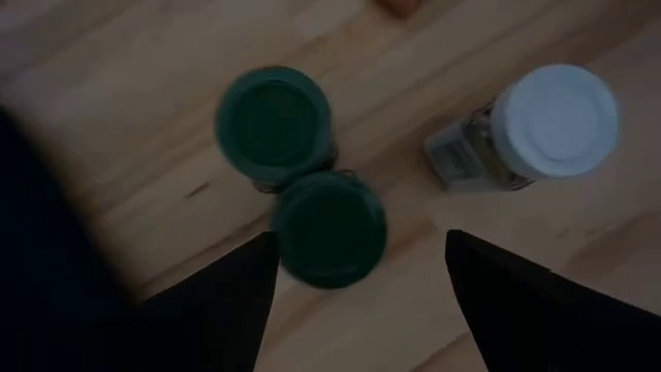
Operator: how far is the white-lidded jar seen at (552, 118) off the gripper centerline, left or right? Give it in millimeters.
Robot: Right: 75 mm
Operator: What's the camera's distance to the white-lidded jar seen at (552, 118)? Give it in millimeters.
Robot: 129 mm
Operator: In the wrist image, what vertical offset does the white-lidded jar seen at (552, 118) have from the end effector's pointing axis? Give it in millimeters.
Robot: Up: 37 mm
